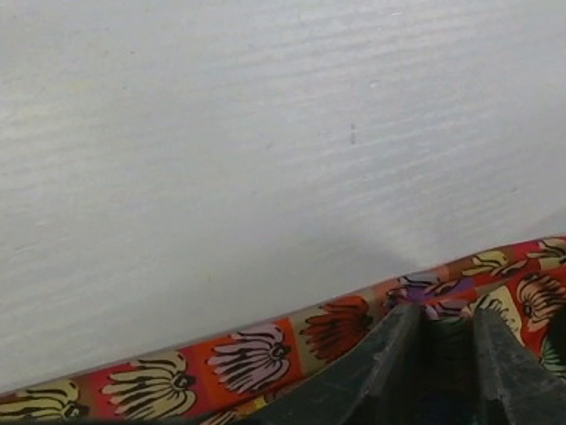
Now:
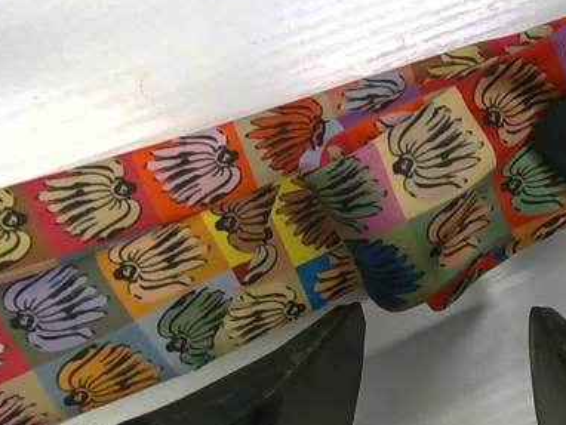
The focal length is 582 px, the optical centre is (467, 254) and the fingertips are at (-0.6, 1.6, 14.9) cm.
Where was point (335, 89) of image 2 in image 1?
[379, 285]
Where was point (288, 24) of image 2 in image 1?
[344, 223]
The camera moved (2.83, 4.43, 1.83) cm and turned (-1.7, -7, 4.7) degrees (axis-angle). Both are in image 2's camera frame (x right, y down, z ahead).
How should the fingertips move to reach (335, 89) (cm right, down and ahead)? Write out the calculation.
Match in image 1: (379, 285)
Lens distortion: small
Without the rotation = (379, 285) rotated by (1.7, 7, -4.7) degrees = (453, 272)
Disparity in y = 272 − 89 = 183 px
Pixels from centre = 272 − 254 = 18 px
Depth = (focal length × move down − pixels from centre × move ahead) / disparity = (582 × 4.43 − 18 × 1.83) / 183 = (2578.26 − 32.94) / 183 = 2545.32 / 183 = 13.9 cm
Right of the camera = (x − centre x) × depth / focal length = (335 − 467) × 13.9 / 582 = -3.2 cm
Down from the camera = (y − centre y) × depth / focal length = (89 − 254) × 13.9 / 582 = -3.9 cm
Offset = (right, down, depth) − fingertips = (-3.2, -3.9, 13.9) − (-0.6, 1.6, 14.9) = (-2.6, -5.5, -1.0) cm
Between the fingers? no
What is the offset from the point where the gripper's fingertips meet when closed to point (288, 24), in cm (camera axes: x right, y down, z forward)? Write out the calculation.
Match in image 1: (344, 223)
Lens distortion: small
Without the rotation = (344, 223) rotated by (1.7, 7, -4.7) degrees = (414, 214)
Disparity in y = 214 − 24 = 190 px
Pixels from centre = 214 − 254 = -40 px
Depth = (focal length × move down − pixels from centre × move ahead) / disparity = (582 × 4.43 − (-40) × 1.83) / 190 = (2578.26 − (-73.2)) / 190 = 2651.46 / 190 = 14.0 cm
Right of the camera = (x − centre x) × depth / focal length = (288 − 467) × 14.0 / 582 = -4.3 cm
Down from the camera = (y − centre y) × depth / focal length = (24 − 254) × 14.0 / 582 = -5.5 cm
Offset = (right, down, depth) − fingertips = (-4.3, -5.5, 14.0) − (-0.6, 1.6, 14.9) = (-3.7, -7.1, -0.9) cm
Between the fingers? no
